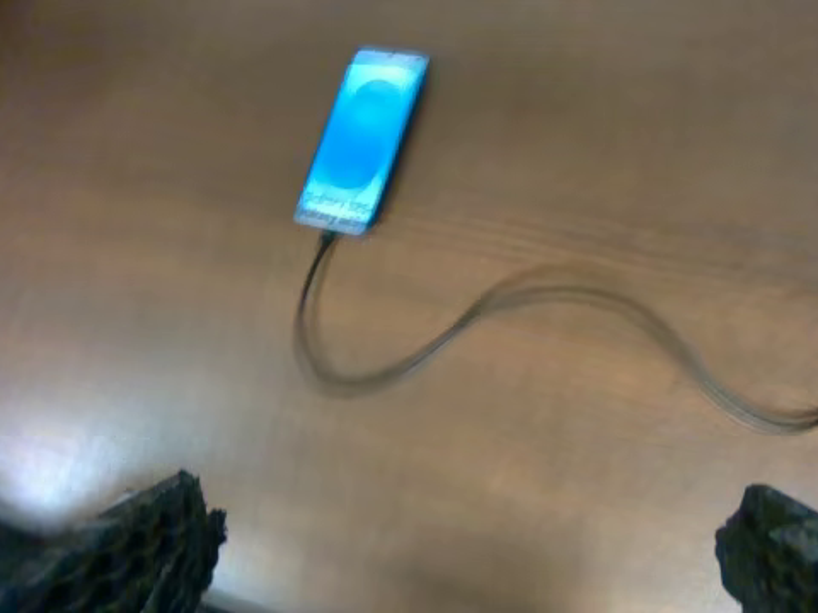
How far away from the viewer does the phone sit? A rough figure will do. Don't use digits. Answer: forty-eight centimetres
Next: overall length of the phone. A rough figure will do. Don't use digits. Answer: seventeen centimetres
